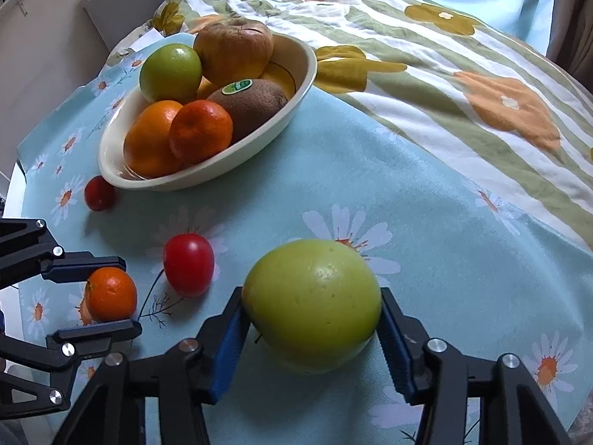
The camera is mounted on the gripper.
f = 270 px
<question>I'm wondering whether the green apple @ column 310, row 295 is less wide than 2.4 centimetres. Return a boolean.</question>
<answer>False</answer>
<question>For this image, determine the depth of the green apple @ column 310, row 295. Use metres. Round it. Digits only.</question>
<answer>0.08</answer>
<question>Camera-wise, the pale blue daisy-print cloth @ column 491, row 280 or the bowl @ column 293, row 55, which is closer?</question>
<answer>pale blue daisy-print cloth</answer>
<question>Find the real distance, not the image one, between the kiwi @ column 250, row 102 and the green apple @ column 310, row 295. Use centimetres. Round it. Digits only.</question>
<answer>12</answer>
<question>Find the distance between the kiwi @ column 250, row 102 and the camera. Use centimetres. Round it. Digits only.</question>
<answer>15</answer>
